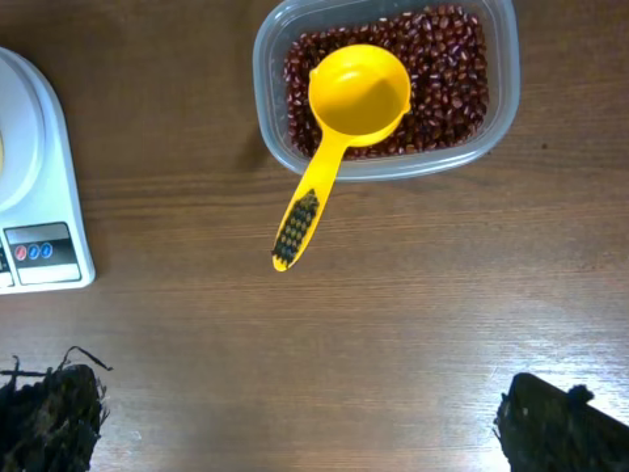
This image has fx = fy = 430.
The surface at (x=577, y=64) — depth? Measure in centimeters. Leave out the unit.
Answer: 30.9
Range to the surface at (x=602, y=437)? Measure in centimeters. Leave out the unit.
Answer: 6.7
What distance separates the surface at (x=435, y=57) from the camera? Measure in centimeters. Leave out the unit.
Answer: 28.3
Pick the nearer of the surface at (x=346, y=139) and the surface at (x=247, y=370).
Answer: surface at (x=346, y=139)
